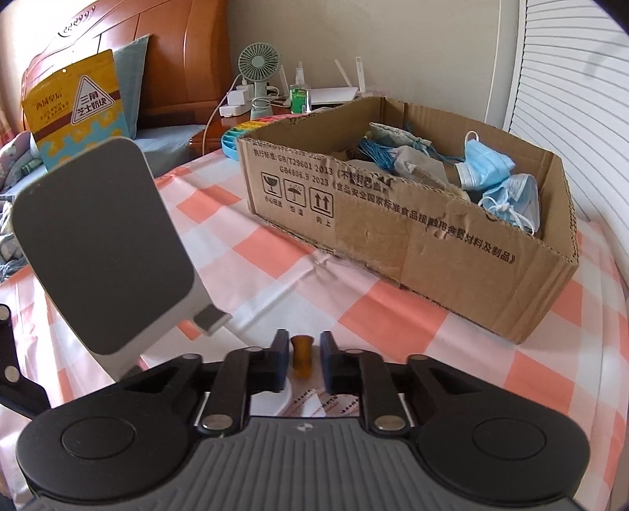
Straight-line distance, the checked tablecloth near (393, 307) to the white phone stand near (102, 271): 16.7 cm.
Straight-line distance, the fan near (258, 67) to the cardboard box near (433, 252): 64.7 cm.
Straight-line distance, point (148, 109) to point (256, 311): 95.6 cm.
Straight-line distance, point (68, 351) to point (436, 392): 23.6 cm.
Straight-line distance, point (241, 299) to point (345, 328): 7.2 cm.
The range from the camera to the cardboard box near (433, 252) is 15.9 cm.
